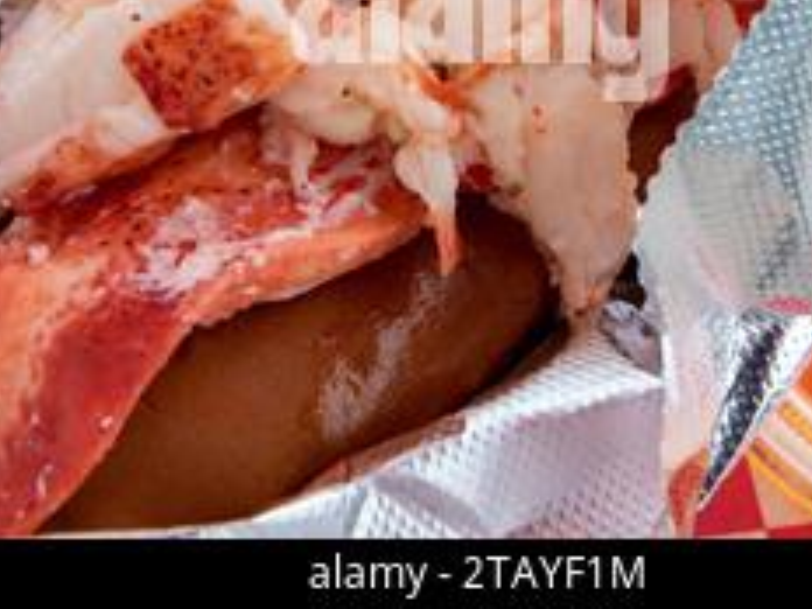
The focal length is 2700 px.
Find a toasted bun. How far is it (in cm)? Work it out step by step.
Location: (320, 379)
Opposite edges: (50, 526), (540, 264)
Span in pixels = √((540 − 50)² + (526 − 264)²) = 556 px
Actual span ≈ 8.3 cm
Depth = focal length × actual span ÷ span in pixels = 2700 × 8.3 ÷ 556 = 40.3 cm
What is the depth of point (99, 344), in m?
0.391
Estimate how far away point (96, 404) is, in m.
0.390
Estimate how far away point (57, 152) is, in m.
0.403
